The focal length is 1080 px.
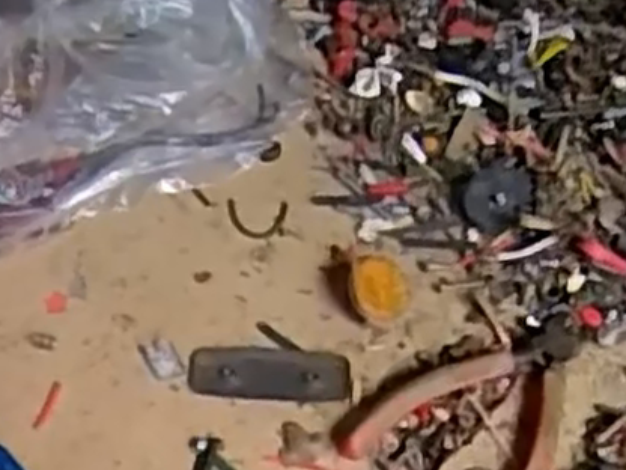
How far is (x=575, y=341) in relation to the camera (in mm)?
613

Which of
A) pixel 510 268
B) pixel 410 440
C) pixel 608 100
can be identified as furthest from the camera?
pixel 608 100

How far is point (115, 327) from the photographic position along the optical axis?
60.2 centimetres

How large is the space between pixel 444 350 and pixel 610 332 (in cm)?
9.3

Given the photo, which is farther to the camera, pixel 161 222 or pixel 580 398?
pixel 161 222

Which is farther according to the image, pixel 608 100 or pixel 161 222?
pixel 608 100

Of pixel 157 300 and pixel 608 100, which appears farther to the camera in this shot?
pixel 608 100

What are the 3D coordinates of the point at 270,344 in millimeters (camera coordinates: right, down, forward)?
(-24, 61, 603)

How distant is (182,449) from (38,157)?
18.8 cm

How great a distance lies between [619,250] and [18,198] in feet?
1.146

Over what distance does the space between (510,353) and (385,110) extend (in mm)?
194

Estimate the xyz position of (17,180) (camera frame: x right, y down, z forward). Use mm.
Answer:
(-167, -31, 599)

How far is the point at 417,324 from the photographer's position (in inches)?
24.45

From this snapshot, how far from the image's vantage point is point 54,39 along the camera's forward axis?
0.560m

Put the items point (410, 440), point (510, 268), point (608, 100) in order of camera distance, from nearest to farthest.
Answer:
1. point (410, 440)
2. point (510, 268)
3. point (608, 100)

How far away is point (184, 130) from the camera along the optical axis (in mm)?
688

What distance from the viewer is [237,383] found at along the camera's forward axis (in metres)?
0.583

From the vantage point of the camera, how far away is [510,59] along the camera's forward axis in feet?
2.454

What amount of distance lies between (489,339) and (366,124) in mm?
173

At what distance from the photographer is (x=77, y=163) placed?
62.7 cm

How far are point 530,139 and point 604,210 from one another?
63mm

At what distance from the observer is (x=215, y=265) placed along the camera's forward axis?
2.080 feet

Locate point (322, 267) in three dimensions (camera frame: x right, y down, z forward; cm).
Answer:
(0.6, 1.9, 63.9)
